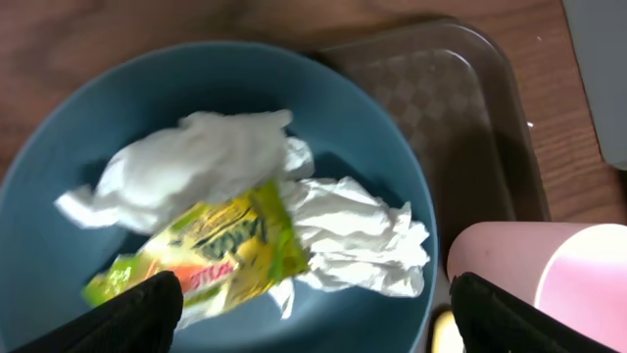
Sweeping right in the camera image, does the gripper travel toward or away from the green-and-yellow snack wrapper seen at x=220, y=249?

Away from

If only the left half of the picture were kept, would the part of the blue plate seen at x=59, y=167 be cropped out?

No

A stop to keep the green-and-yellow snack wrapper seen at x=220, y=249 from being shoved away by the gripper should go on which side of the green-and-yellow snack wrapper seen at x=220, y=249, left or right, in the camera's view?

Left

